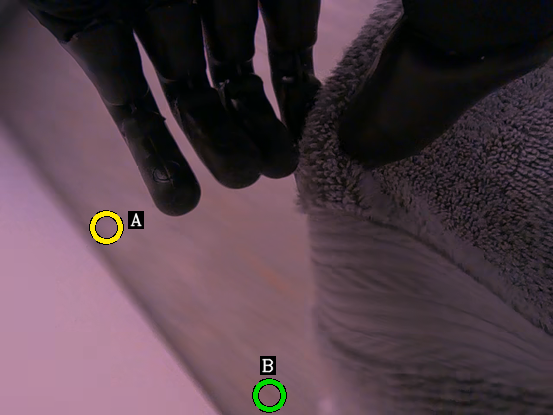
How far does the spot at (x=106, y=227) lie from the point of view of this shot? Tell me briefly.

Approximately 63.2 cm.

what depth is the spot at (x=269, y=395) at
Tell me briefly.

53.4 cm.

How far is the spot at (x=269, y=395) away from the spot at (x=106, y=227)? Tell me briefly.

Roughly 41.5 cm in a straight line.

